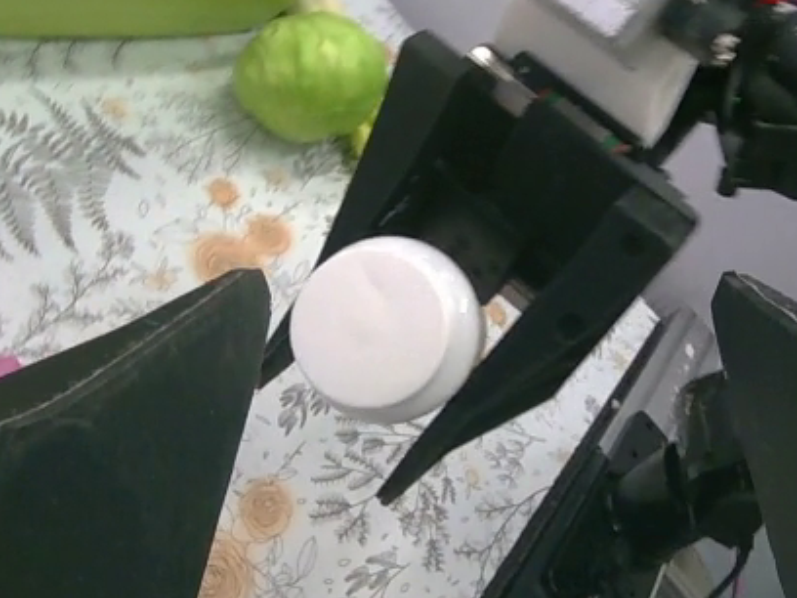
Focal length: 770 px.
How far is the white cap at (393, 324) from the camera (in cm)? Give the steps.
True span ≈ 4.4 cm
Edges: (311, 380), (465, 277)
Apparent span = sqrt((465 - 311)^2 + (380 - 277)^2) = 185 px
Distance = focal length * true span / apparent span = 770 * 4.4 / 185 = 18.3 cm
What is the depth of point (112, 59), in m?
0.484
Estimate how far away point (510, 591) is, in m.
0.435
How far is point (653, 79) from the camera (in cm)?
21.4
